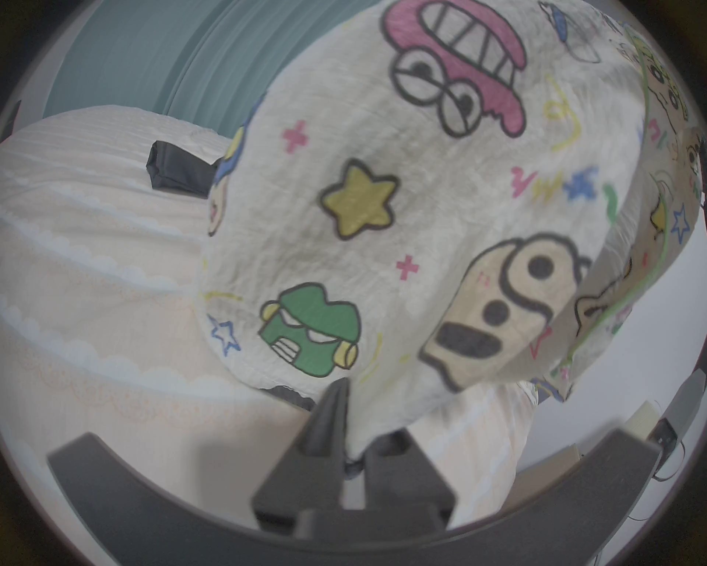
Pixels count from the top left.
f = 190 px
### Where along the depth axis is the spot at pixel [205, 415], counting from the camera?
The spot at pixel [205, 415] is at a depth of 7.4 cm.

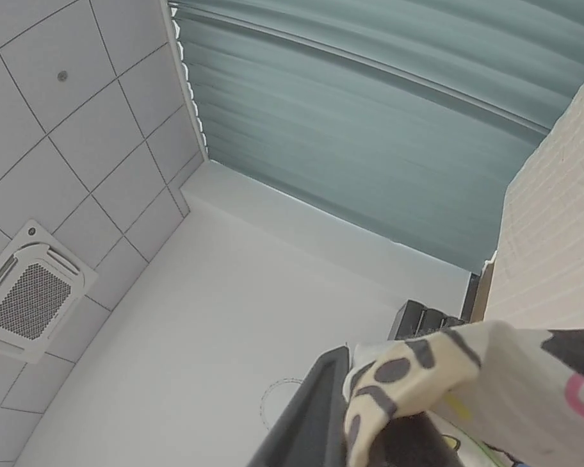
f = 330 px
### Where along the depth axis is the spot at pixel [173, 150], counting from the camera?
The spot at pixel [173, 150] is at a depth of 294.0 cm.

